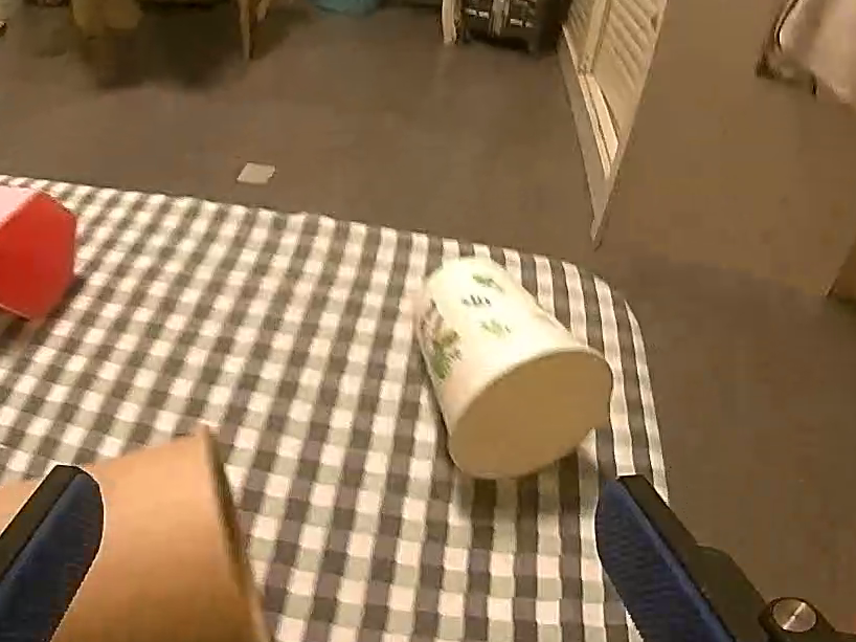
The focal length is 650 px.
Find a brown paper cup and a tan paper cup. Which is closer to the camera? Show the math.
Brown paper cup: at (162, 624), depth: about 14.3 cm
Tan paper cup: at (522, 393), depth: about 23.5 cm
Compare the depths: 14.3 < 23.5
Closer: brown paper cup
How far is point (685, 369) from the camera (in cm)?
105.4
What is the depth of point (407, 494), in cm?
25.8
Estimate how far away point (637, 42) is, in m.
1.313
